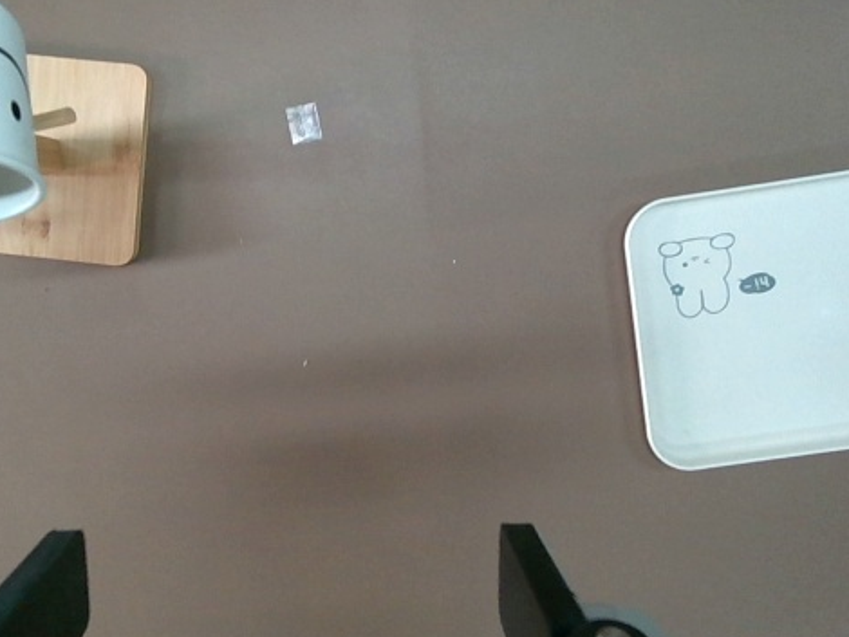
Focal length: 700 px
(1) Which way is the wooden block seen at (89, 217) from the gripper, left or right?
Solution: left
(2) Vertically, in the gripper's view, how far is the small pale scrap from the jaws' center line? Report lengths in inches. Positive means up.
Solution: +6.1
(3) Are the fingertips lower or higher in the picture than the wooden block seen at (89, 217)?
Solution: lower
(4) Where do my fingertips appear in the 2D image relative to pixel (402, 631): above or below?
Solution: above
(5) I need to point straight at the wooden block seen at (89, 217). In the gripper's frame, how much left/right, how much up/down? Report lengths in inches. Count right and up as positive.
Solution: (-7.5, +3.0)
